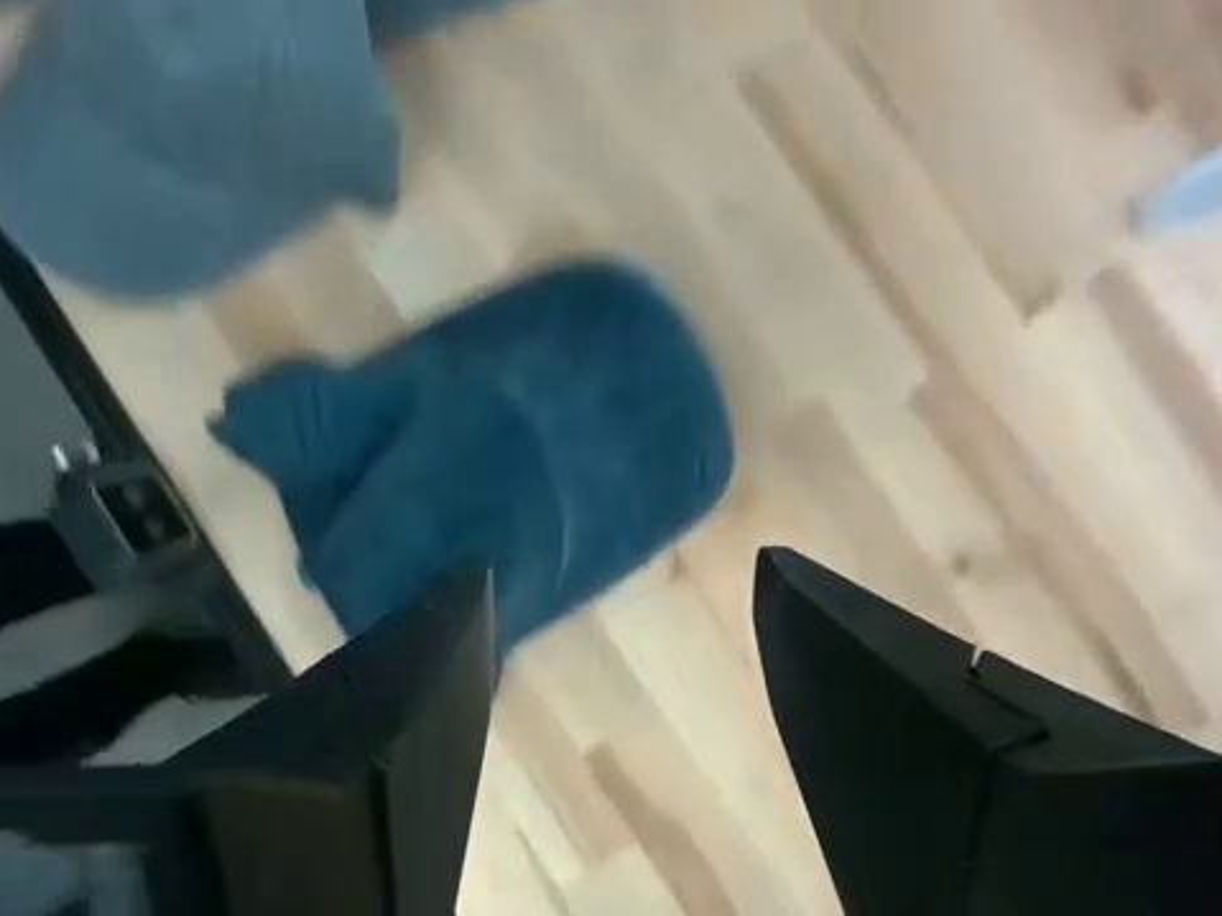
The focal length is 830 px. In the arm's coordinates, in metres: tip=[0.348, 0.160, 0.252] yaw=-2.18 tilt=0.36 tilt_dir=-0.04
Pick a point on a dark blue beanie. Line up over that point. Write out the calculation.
Dark blue beanie: at (521, 470)
Going straight down, the gripper lands at: (703, 463)
Error right in the picture: about -0.073 m
Error up in the picture: about -0.002 m
Picture right, in the arm's axes = (cos(yaw), sin(yaw)) = (cos(-2.18), sin(-2.18)) = (-0.572, -0.820)
Picture up, in the arm's axes = (-sin(yaw), cos(yaw)) = (0.820, -0.572)
Move = error right * picture right + error up * picture up = -0.073 * (-0.572, -0.820) + (-0.002) * (0.820, -0.572) = (0.040, 0.061) m
Goal = tip + move = (0.348, 0.160) + (0.040, 0.061) = (0.388, 0.221) m
Length of the move = sqrt(0.040^2 + 0.061^2) = 0.073 m
Lined up before moving (within 0.02 m)? 0.073 >= 0.02, so no
